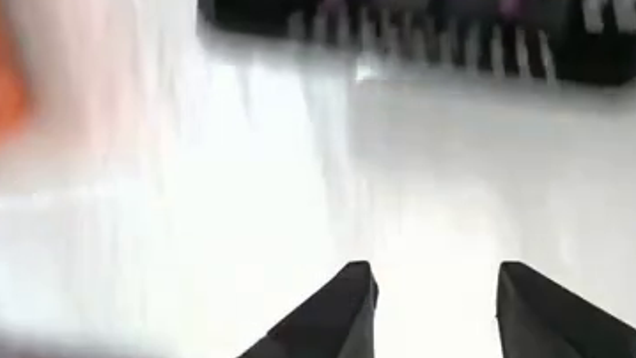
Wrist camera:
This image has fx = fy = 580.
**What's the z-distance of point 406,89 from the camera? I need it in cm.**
18.9 cm

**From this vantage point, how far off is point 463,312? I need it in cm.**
19.7 cm

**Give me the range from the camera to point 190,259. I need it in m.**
0.225 m

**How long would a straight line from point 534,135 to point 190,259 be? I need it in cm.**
13.4 cm

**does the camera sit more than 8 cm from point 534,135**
Yep

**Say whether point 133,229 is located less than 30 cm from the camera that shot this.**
Yep

